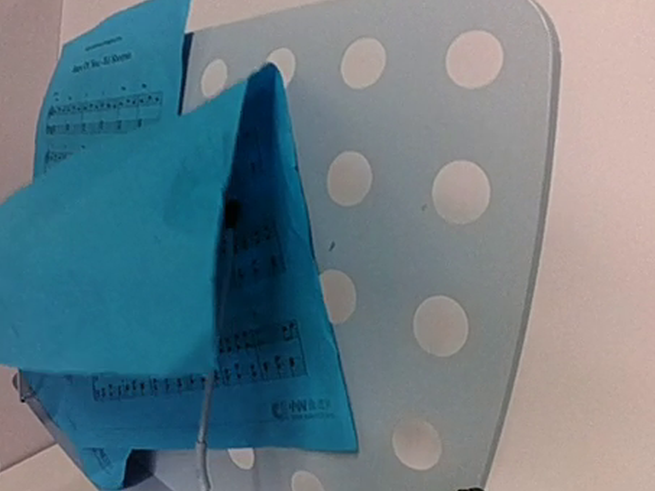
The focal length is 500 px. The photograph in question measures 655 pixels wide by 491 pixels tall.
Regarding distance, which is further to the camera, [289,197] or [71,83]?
[71,83]

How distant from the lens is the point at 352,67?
17.1 cm

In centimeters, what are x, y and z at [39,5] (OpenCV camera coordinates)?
(-47.3, -41.0, 66.9)

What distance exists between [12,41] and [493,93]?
0.801 metres

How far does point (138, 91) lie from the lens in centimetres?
25.9

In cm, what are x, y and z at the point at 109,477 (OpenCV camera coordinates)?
(-13.2, 14.0, 25.8)

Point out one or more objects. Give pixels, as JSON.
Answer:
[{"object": "desk", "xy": [464, 282]}]

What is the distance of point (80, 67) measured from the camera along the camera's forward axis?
1.014 feet

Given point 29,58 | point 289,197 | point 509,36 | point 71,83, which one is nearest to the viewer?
point 509,36

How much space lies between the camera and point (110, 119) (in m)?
0.280

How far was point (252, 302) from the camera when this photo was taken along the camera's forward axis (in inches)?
8.04

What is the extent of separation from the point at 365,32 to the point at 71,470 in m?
0.943

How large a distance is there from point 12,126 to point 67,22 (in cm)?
20.0

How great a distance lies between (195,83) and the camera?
0.225 m

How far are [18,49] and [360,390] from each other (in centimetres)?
79.6

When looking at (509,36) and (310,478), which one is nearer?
(509,36)

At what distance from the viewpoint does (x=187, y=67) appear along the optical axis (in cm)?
22.8

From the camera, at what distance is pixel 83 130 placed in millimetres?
304
